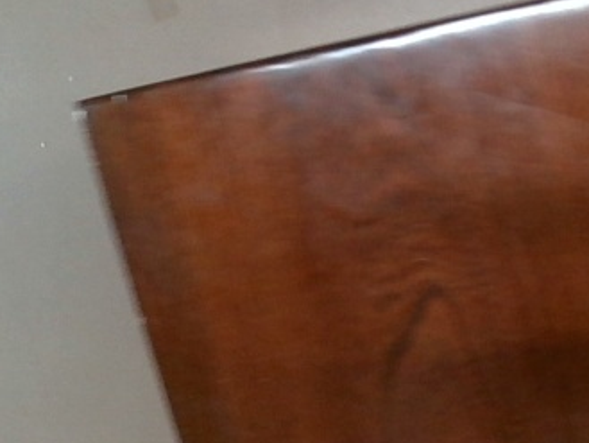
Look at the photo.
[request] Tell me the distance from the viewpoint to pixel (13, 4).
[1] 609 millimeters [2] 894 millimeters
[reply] 1
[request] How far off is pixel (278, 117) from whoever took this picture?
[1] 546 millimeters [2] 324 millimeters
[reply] 2
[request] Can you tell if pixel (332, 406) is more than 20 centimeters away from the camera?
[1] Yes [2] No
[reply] 1
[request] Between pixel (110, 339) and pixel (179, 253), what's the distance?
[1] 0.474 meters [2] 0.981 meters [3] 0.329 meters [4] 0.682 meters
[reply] 3
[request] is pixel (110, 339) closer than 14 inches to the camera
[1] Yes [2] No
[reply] 2
